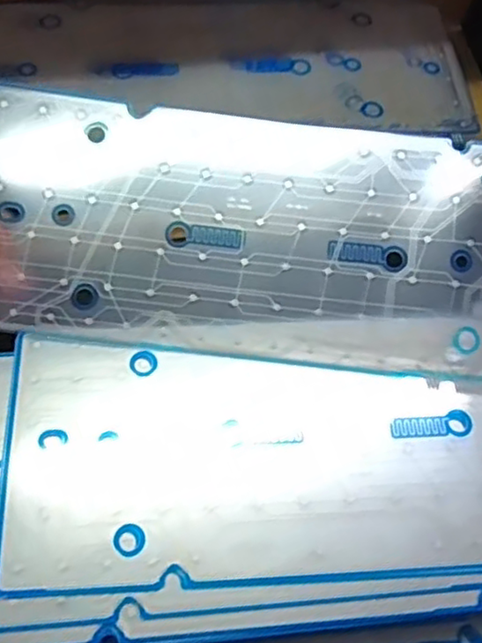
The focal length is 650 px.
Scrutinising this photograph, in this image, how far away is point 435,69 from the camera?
36.6 centimetres

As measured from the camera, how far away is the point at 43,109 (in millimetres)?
293

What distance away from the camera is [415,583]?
25.3cm

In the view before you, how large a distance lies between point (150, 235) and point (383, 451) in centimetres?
13.9

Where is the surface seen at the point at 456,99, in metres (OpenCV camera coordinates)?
(0.120, -0.124, 0.357)

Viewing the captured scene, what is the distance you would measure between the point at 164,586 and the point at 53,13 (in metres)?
0.32

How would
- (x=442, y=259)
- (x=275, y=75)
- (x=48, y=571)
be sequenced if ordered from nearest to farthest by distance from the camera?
(x=48, y=571) < (x=442, y=259) < (x=275, y=75)

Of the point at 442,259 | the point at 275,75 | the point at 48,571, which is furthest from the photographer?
the point at 275,75

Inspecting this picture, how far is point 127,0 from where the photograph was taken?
1.261 feet

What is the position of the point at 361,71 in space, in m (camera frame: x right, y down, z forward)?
(0.068, -0.141, 0.363)

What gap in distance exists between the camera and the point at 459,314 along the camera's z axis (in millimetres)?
290

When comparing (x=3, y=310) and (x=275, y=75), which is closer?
(x=3, y=310)

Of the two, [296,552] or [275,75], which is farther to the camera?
[275,75]

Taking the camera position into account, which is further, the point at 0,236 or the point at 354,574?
the point at 0,236

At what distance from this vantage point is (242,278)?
0.957 ft

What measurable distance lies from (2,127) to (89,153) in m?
0.04

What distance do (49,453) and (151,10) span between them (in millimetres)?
268

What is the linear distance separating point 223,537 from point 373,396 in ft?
0.29

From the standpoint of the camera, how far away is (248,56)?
366mm

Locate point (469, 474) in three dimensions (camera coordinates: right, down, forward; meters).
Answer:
(0.096, 0.064, 0.271)

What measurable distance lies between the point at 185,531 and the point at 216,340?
0.08 m

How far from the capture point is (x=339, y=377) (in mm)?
286

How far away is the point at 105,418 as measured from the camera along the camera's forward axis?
27.4cm
